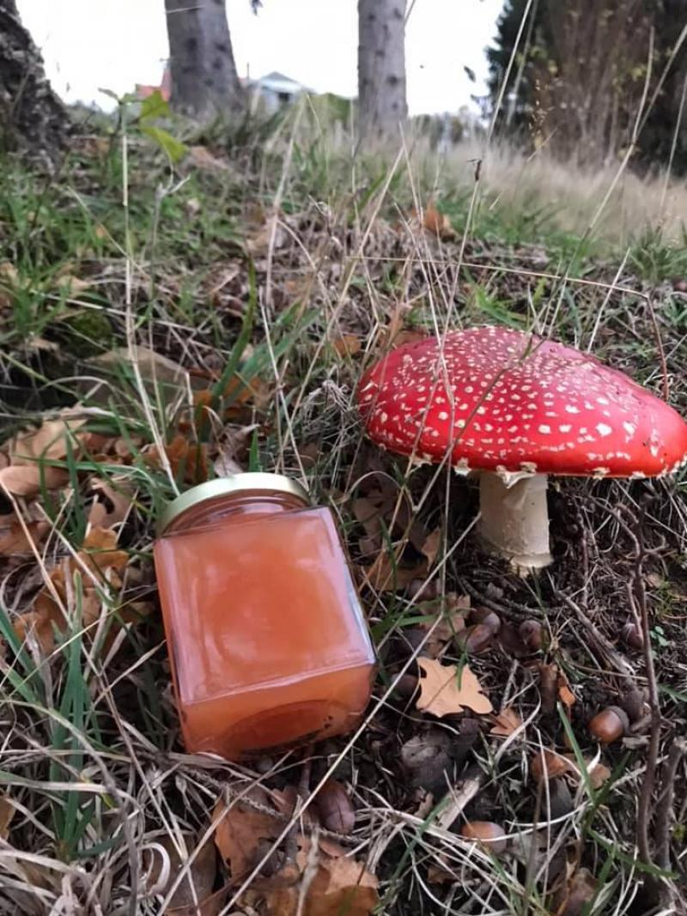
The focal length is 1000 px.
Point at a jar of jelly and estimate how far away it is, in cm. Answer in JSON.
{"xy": [259, 616], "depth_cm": 35.8}
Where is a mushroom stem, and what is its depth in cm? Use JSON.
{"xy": [515, 519], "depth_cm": 45.2}
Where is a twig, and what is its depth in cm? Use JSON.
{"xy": [650, 673], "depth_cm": 33.1}
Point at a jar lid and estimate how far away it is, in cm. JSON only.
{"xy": [229, 488], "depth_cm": 37.9}
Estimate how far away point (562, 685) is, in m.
0.405
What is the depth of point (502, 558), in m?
0.458
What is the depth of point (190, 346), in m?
0.559
